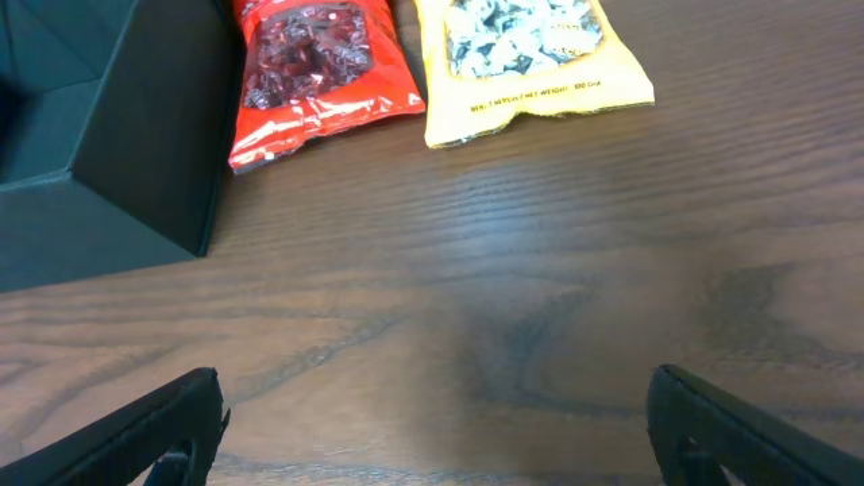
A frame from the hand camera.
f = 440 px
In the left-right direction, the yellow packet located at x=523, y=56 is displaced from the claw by 1.9 inches right.
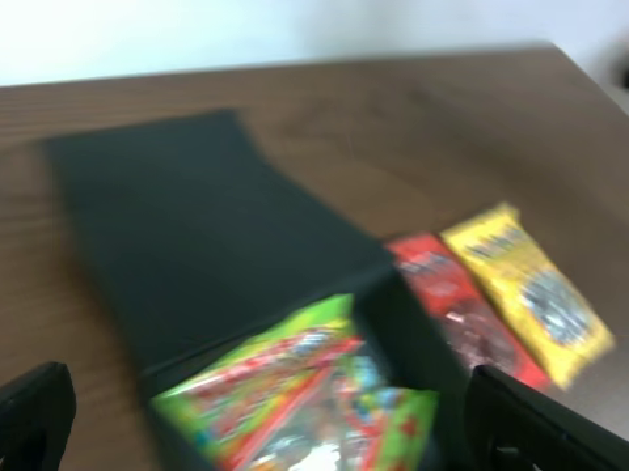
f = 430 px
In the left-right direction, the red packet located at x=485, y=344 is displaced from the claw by 7.5 inches right.
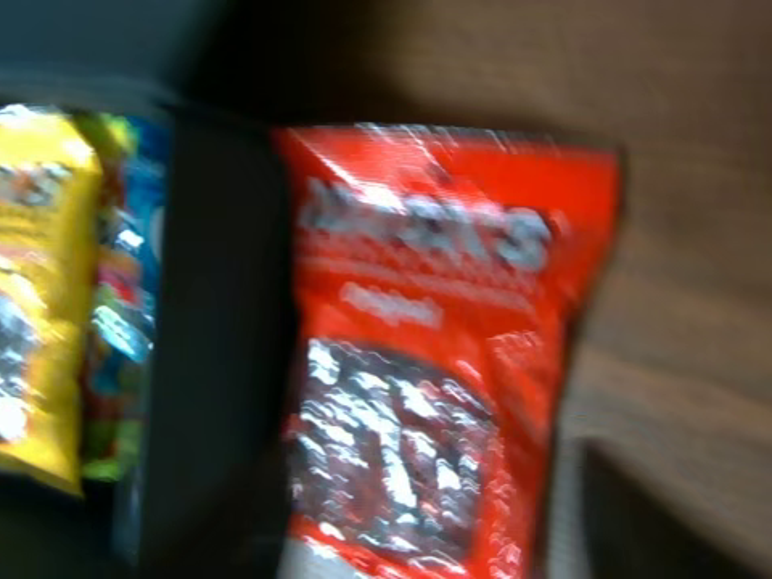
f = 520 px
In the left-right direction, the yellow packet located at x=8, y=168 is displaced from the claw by 7.2 inches left.
